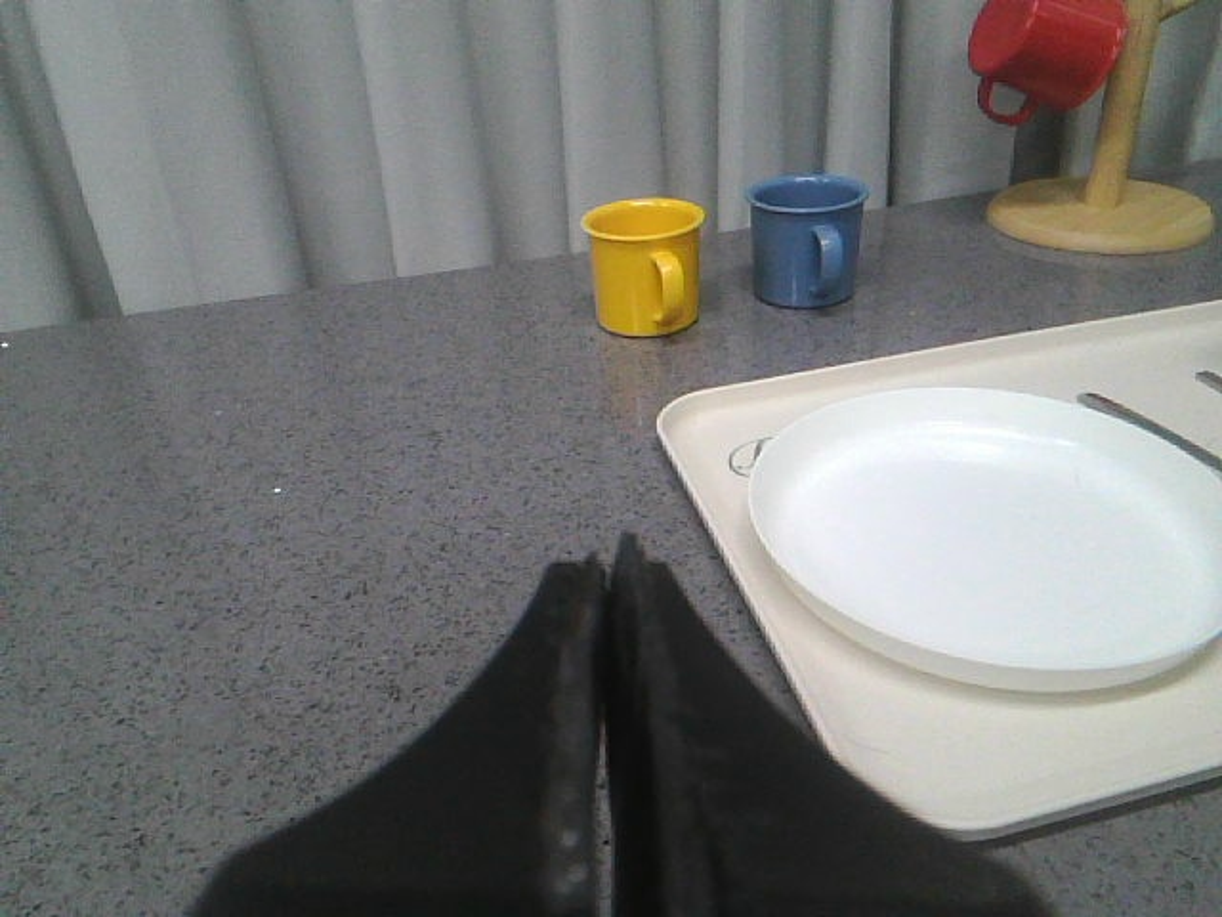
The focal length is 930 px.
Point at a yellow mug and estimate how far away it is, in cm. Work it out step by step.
Position in the image: (669, 300)
Opposite edges: (592, 266), (697, 266)
Span in pixels = 697 - 592 = 105 px
True span ≈ 6.6 cm
Distance from the camera = focal length · true span / span in pixels = 930 · 6.6 / 105 = 58.5 cm
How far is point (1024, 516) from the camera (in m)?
0.399
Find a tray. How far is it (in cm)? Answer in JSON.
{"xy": [982, 763], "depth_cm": 29.5}
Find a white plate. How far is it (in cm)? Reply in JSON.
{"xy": [1003, 539], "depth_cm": 38.7}
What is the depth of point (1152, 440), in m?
0.408
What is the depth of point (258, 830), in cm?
29.8
